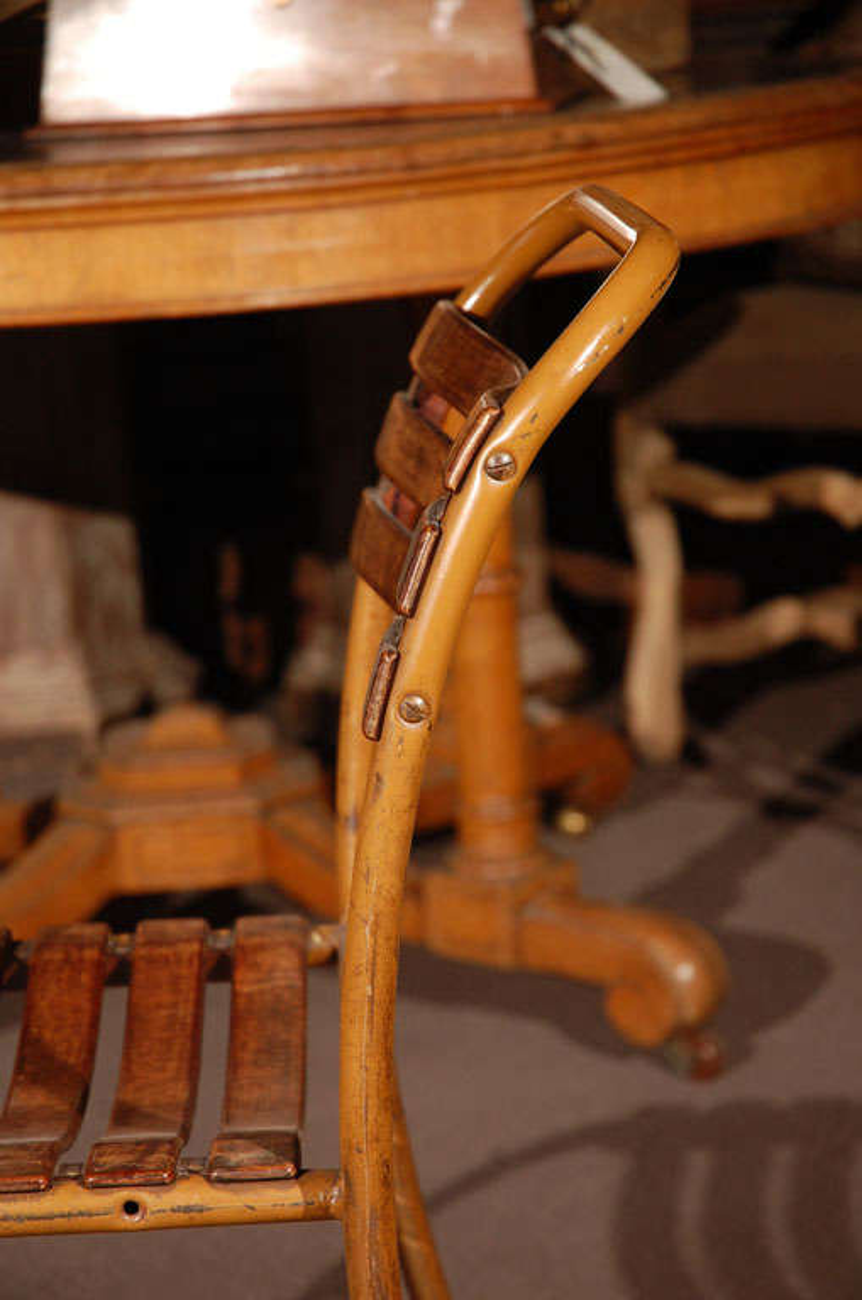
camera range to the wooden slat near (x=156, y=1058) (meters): 1.30
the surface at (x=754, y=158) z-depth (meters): 1.58
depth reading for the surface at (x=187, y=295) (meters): 1.47
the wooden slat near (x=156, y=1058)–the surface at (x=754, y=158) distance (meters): 0.66
